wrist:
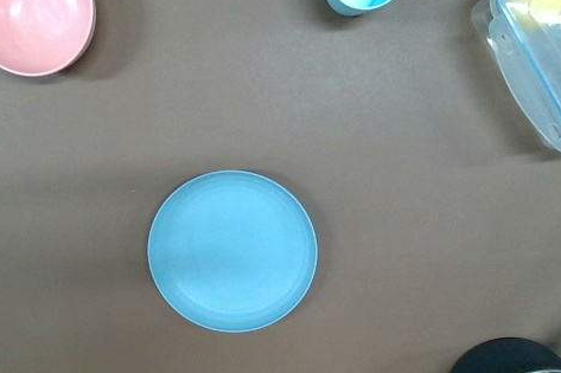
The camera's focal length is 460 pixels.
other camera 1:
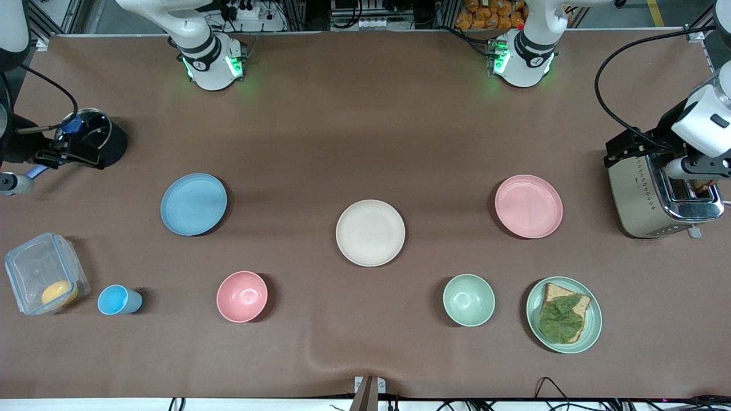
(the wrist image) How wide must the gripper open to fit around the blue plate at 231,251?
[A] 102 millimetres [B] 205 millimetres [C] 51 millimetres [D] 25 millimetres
B
